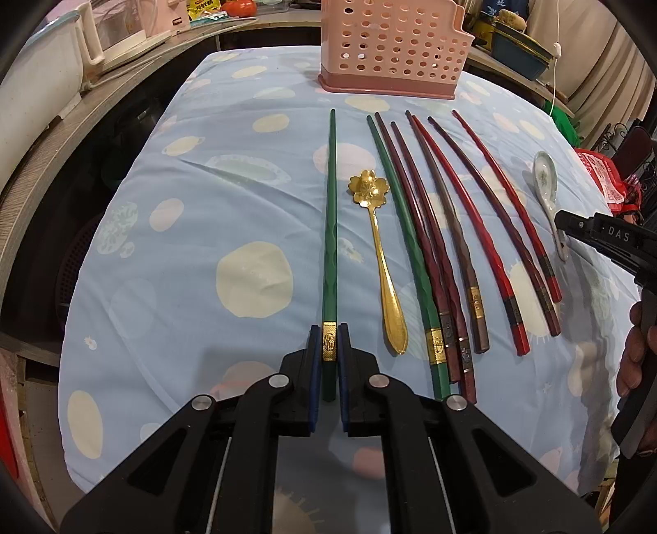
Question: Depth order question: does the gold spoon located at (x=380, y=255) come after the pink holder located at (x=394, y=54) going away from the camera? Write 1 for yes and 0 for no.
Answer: 0

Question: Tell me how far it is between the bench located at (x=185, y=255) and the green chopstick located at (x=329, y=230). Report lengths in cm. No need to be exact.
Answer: About 9 centimeters apart.

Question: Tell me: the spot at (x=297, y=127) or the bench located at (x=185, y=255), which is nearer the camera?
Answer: Looks like the bench located at (x=185, y=255).

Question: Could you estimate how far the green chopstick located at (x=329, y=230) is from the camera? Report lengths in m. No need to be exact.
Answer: Estimated at 0.15 meters.

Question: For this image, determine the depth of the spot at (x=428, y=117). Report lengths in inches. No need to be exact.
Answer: It's roughly 9 inches from the lens.

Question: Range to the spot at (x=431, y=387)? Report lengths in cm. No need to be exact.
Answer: 11 centimeters or so.

